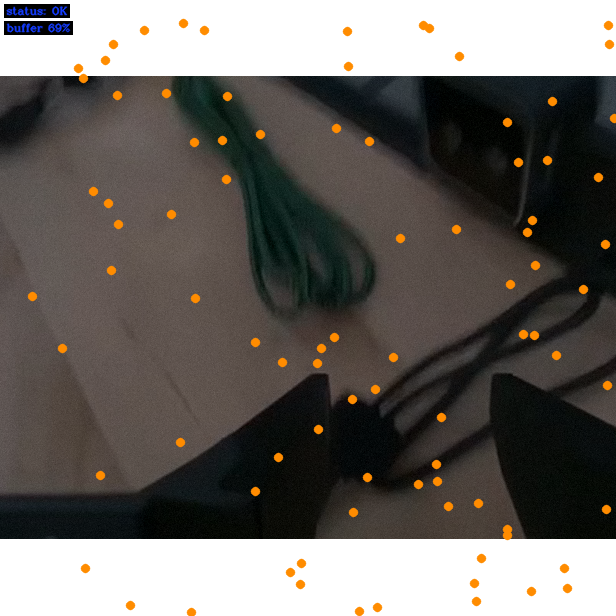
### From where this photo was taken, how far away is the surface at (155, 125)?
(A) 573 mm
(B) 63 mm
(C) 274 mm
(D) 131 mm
C

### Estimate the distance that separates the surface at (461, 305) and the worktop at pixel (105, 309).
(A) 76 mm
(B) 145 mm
B

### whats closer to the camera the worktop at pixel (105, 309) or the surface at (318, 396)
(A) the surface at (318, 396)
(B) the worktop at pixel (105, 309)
A

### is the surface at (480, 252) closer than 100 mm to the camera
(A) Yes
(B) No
B

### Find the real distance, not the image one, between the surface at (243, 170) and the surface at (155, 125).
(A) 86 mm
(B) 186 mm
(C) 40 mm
A

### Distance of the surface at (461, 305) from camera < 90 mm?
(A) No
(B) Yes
A

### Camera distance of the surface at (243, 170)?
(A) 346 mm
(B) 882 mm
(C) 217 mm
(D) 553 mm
C

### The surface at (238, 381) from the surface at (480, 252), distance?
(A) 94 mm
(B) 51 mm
A

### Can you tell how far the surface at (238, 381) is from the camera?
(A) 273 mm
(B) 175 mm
B

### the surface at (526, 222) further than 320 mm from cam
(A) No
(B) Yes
A

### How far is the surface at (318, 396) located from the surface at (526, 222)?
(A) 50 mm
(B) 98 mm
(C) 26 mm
B

